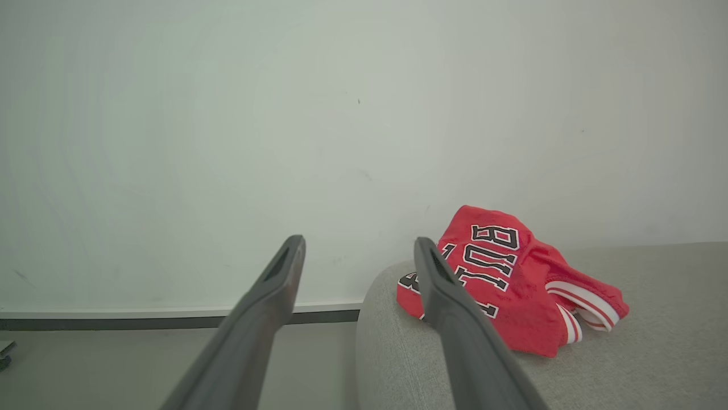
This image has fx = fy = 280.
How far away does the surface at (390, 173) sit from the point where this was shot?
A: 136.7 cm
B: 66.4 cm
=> B
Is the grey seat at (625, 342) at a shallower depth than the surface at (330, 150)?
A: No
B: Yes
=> B
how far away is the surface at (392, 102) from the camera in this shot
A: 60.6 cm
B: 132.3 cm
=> A
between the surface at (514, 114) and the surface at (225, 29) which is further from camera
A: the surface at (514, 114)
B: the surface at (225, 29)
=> A
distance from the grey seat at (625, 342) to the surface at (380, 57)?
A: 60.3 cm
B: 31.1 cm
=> A
